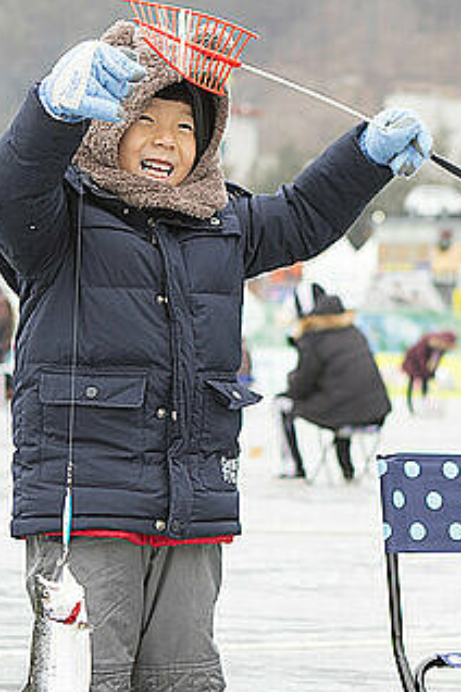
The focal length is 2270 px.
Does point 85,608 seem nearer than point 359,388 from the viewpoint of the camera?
Yes

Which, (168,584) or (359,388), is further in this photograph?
(359,388)

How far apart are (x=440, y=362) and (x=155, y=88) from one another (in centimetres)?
2599

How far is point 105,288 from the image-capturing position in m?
4.43

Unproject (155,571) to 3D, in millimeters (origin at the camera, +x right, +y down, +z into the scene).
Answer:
(-147, 442, 4443)

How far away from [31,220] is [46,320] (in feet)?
0.78

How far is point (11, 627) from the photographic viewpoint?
27.5 feet

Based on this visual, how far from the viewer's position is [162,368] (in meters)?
4.43

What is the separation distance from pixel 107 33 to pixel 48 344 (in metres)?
0.61

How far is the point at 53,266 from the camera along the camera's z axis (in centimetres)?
443

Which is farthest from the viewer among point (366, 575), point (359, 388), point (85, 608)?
point (359, 388)

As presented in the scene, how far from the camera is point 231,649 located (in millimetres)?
8042

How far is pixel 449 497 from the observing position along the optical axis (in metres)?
4.70

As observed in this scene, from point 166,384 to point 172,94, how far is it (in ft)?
1.90

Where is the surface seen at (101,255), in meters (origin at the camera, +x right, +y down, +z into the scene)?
(-0.25, -0.18, 4.43)

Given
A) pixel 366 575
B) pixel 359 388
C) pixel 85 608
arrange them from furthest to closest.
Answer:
pixel 359 388, pixel 366 575, pixel 85 608

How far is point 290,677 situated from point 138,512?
3.20 metres

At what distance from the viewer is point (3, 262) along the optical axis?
457cm

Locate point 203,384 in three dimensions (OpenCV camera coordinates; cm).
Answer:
(-5, 7, 446)

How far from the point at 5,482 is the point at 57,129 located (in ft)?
37.1

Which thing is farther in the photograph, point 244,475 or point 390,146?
point 244,475

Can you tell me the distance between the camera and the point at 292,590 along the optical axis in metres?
9.89

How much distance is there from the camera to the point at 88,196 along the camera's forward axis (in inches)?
177
